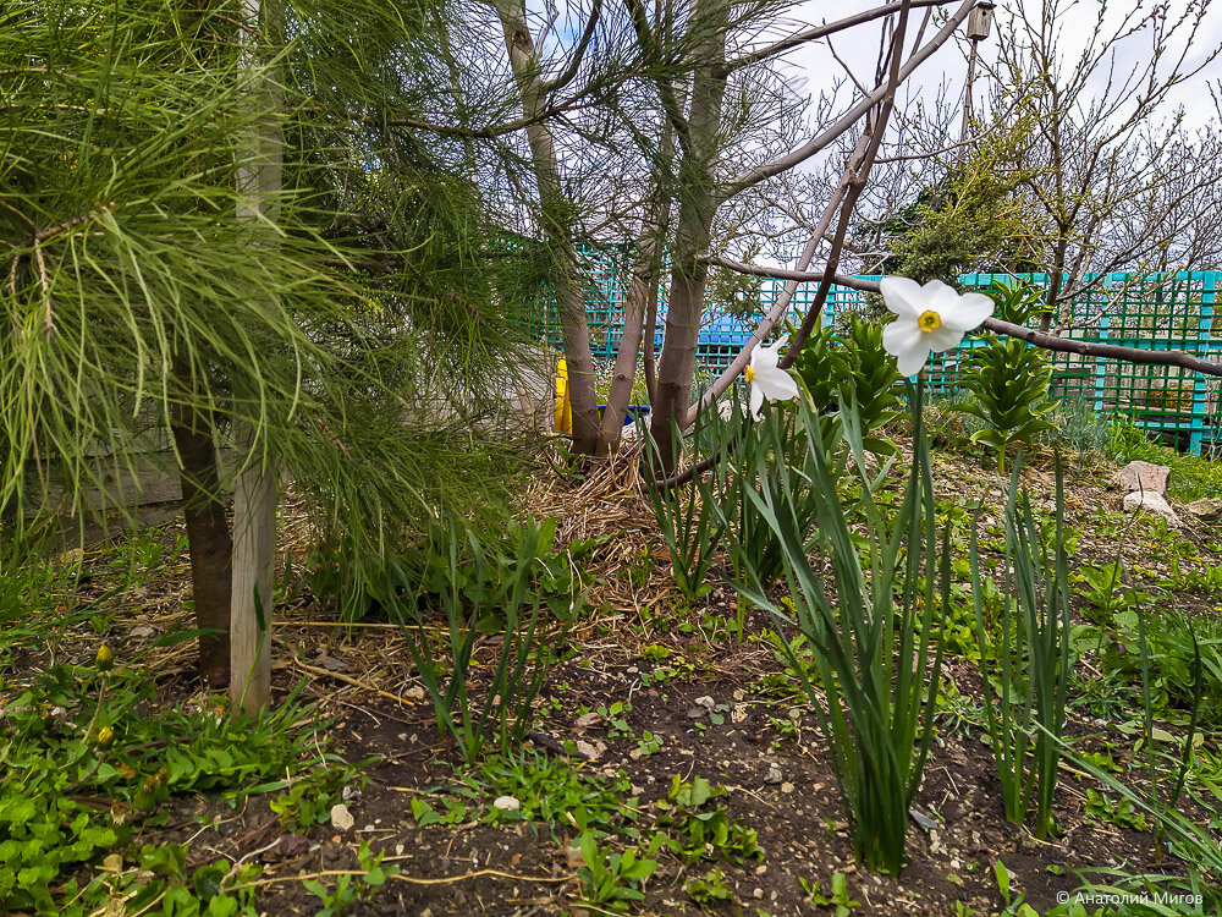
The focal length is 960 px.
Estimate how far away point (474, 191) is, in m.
0.830
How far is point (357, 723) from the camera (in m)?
0.770
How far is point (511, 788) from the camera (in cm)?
69.2
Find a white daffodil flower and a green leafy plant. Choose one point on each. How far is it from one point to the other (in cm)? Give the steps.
White daffodil flower: at (928, 319), depth ~ 61.0 cm
Green leafy plant: at (864, 625), depth ~ 61.5 cm
Difference in the image plane ~ 19.9 cm
Depth difference = 61.5 - 61.0 = 0.5 cm
Distance = sqrt(difference in the image plane**2 + depth difference**2) = sqrt(19.9**2 + 0.5**2) = 19.9 cm
